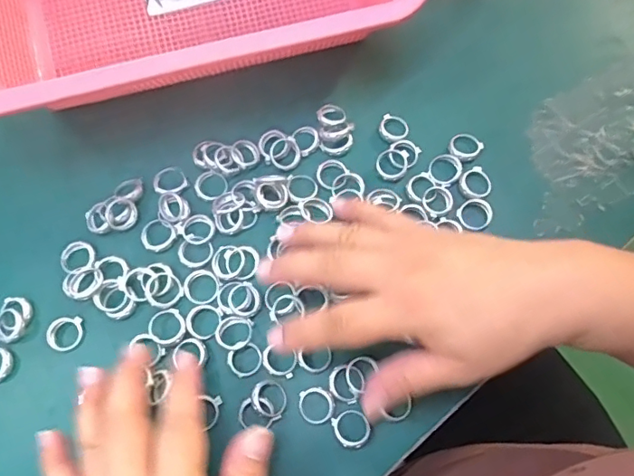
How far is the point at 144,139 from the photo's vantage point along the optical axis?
357mm

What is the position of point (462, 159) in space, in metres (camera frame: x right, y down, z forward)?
(0.096, -0.052, 0.339)

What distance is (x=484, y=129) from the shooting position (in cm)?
35.0

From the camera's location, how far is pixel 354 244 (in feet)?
0.893

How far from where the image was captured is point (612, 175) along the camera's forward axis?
335 millimetres

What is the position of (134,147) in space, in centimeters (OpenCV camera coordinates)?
(-12.7, -6.2, 35.6)

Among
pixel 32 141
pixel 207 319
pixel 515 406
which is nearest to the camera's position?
pixel 207 319

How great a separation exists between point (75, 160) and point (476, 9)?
12.26 inches

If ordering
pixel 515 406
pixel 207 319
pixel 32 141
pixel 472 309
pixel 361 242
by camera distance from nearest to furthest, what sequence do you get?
pixel 472 309 → pixel 361 242 → pixel 207 319 → pixel 32 141 → pixel 515 406

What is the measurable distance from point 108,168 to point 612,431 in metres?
0.497

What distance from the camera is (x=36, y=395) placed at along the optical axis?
301 mm

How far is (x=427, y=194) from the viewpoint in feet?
1.096

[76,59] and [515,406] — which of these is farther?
[515,406]

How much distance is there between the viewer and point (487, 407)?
0.528 metres

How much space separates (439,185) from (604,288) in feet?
0.400

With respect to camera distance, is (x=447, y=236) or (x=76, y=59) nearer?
(x=447, y=236)

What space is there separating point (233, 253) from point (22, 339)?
0.136 metres

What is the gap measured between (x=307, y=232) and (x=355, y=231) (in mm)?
28

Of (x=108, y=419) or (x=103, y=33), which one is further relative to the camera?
(x=103, y=33)

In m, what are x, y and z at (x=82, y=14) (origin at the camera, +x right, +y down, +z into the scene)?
(-0.177, -0.169, 0.388)

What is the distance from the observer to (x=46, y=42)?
1.224ft

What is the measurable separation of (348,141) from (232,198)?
8.7 centimetres

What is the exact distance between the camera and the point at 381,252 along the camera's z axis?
0.263 meters
